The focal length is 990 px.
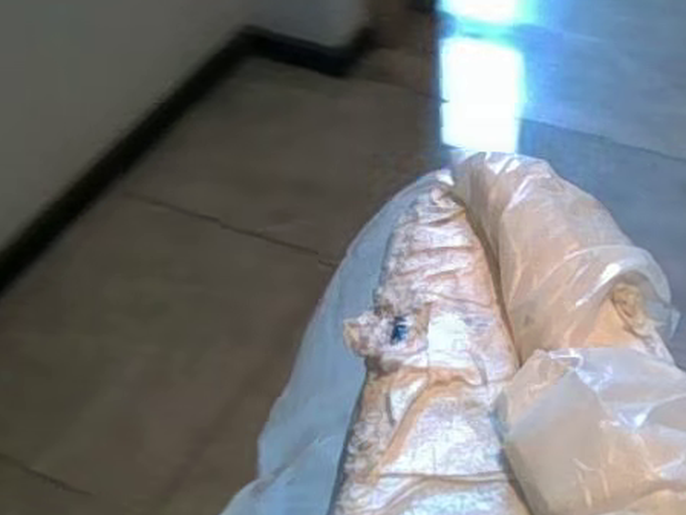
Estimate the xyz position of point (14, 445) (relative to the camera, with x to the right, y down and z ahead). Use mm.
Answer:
(-359, 207, 1112)

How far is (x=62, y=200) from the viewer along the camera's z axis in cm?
134.1

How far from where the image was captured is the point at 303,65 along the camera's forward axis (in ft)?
5.23

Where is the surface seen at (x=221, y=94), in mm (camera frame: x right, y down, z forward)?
(-188, -252, 1563)

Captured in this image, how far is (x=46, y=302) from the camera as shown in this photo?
126.3 centimetres

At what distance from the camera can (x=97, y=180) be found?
1388 millimetres

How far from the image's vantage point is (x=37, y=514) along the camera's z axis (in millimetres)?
1044

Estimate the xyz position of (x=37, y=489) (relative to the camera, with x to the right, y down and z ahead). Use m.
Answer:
(-0.320, 0.245, 1.066)

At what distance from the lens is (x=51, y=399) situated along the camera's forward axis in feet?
3.78

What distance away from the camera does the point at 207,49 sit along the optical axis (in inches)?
60.28

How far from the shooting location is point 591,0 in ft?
5.50

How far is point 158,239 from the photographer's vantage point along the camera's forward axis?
133.1cm
